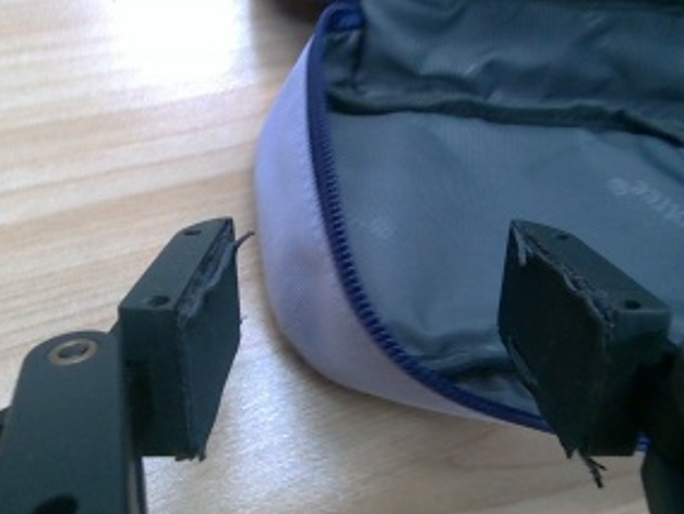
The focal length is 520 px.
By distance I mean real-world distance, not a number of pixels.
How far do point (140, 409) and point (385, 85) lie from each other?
13.5 cm

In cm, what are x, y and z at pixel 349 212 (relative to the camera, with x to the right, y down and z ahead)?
(0.2, -1.2, 14.7)

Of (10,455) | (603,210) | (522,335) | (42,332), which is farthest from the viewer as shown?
(603,210)

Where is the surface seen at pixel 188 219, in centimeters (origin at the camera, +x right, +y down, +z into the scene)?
(-4.4, -1.1, 15.0)

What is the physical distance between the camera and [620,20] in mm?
185

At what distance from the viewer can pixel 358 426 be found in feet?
0.431

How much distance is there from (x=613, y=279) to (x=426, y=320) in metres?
0.056

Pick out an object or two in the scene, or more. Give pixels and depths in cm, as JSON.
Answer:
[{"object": "case", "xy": [574, 183], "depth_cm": 17.8}]

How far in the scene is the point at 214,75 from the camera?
0.179 metres

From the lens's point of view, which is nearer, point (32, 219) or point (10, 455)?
point (10, 455)

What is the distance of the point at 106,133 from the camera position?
0.159 metres

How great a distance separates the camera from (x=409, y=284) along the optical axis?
0.139m

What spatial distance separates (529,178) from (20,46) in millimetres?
172

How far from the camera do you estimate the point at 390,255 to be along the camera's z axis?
0.466 ft

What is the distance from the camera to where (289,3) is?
0.204 m

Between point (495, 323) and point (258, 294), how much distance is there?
0.065 metres

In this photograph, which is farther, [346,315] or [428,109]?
[428,109]

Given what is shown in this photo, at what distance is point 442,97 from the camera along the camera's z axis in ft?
0.585
